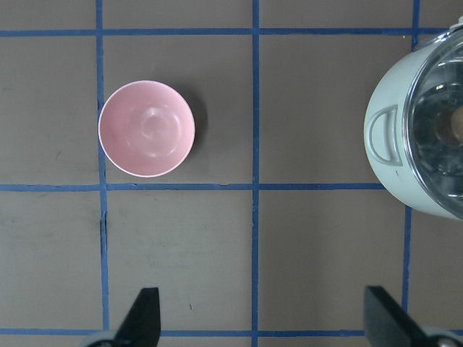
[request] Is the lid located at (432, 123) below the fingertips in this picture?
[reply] No.
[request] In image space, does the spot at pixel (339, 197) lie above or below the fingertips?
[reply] The spot at pixel (339, 197) appears above the fingertips in the photo.
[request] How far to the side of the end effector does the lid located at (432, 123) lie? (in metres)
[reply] My estimate is 0.272 metres to the right.
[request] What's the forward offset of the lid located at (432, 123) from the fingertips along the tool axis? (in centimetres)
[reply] Around 32.6 centimetres to go.
